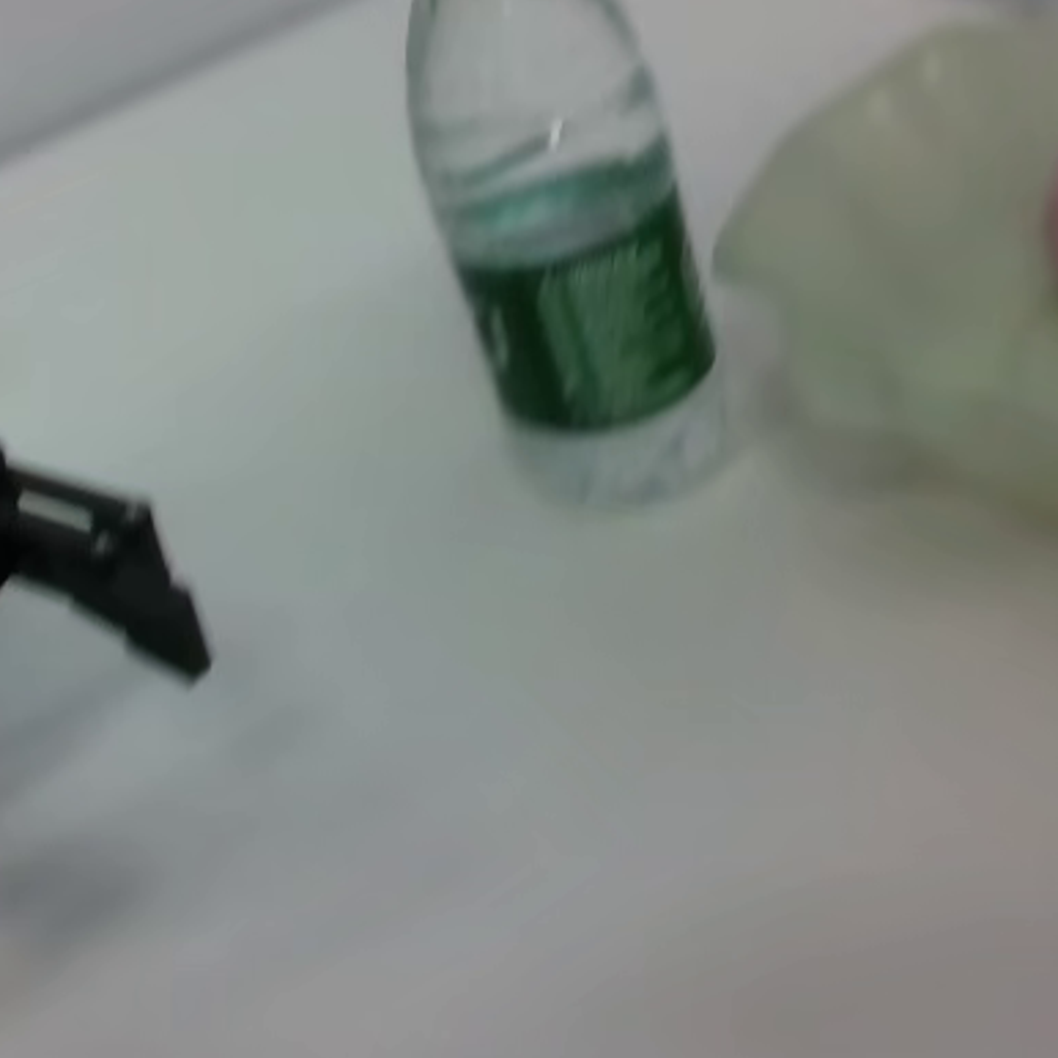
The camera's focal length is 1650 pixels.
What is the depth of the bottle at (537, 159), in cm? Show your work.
True span: about 5.6 cm
Endpoints: (427, 194), (660, 122)
Apparent span = sqrt((660 - 427)^2 + (194 - 122)^2) = 244 px
Depth = focal length * true span / apparent span = 1650 * 5.6 / 244 = 37.9 cm
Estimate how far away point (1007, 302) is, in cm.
44.6
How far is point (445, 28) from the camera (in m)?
0.375
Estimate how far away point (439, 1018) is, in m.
0.332
